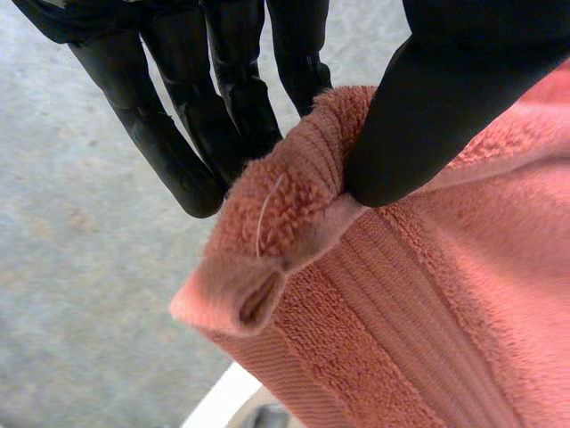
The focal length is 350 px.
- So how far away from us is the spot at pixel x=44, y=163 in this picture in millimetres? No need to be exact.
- 597 mm
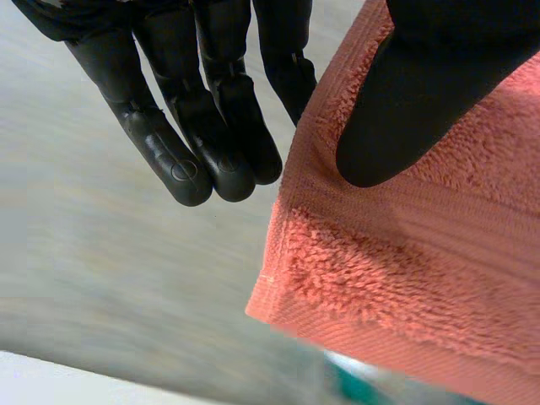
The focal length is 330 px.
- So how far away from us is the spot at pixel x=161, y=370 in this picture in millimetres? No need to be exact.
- 569 mm
